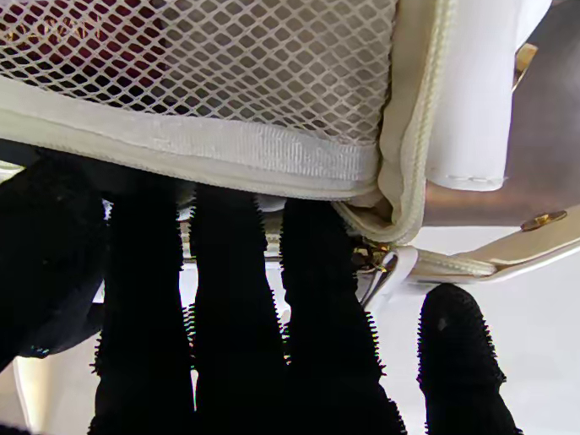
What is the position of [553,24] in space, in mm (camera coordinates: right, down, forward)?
(225, -164, 400)

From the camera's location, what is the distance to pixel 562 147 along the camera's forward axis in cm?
39.6

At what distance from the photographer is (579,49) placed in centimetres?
38.9

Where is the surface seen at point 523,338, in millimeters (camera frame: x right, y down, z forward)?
(207, 107, 419)

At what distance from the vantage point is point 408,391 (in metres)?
0.477

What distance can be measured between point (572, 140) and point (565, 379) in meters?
0.203

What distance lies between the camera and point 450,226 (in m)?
0.449

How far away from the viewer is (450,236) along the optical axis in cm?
45.1

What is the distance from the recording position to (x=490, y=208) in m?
0.428

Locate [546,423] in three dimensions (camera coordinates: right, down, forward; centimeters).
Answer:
(22.3, 17.9, 41.1)

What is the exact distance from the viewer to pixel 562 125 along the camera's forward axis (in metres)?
0.396

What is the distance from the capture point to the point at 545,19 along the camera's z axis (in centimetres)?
40.3

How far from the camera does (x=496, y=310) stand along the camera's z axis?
0.431 meters
